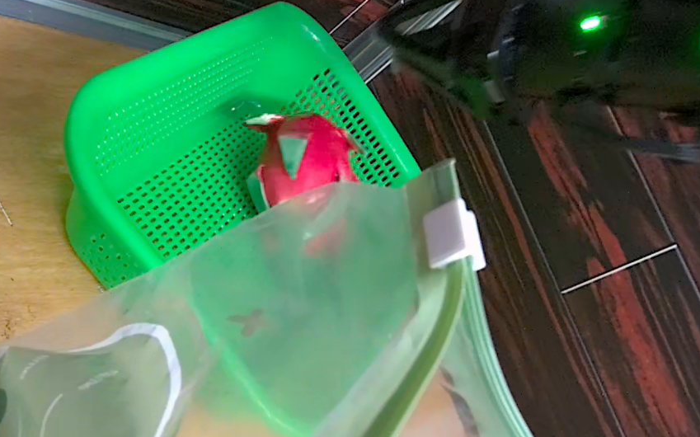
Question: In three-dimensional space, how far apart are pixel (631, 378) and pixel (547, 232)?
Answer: 16.3 cm.

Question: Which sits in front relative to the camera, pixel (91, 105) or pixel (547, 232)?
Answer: Pixel (91, 105).

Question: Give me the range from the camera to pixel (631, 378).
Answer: 60.9 cm.

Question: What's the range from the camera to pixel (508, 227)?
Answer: 67.6 cm.

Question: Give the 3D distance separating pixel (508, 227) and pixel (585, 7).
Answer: 36.8 cm.

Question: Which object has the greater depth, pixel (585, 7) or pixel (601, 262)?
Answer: Pixel (601, 262).

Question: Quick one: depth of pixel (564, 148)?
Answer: 64.7 cm.

